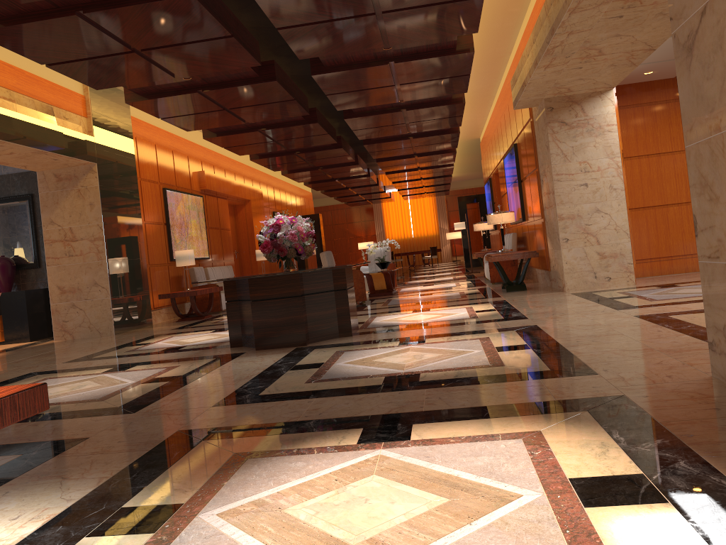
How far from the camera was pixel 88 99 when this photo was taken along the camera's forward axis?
393 inches

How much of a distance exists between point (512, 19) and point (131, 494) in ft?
29.8

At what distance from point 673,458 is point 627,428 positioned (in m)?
0.39

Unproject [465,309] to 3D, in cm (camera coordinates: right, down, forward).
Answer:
(131, 79, 800)

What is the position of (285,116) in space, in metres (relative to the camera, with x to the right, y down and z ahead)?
(-1.30, -2.19, 10.50)

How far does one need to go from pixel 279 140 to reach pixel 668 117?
6.98 meters

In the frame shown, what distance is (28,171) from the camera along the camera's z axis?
11.2 meters

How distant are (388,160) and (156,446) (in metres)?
14.4

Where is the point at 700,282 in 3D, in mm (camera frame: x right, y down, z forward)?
(4317, 453, 8045)

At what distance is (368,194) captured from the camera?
84.5ft

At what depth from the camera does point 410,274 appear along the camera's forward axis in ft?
71.5

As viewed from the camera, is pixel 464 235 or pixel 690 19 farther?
pixel 464 235

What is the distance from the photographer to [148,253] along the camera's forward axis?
11519 millimetres

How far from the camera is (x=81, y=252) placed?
10008mm

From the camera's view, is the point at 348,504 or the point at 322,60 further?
the point at 322,60

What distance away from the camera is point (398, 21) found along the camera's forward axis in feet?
22.2

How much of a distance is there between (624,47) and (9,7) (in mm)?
6087

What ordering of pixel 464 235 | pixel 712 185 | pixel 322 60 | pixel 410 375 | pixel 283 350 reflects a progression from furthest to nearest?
pixel 464 235
pixel 322 60
pixel 283 350
pixel 410 375
pixel 712 185

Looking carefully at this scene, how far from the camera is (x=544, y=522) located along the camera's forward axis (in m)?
1.80

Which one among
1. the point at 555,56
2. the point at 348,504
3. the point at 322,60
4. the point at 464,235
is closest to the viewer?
the point at 348,504

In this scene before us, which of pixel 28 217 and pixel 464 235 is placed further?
pixel 464 235

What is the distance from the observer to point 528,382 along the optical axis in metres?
3.57

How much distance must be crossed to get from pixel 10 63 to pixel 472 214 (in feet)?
88.8
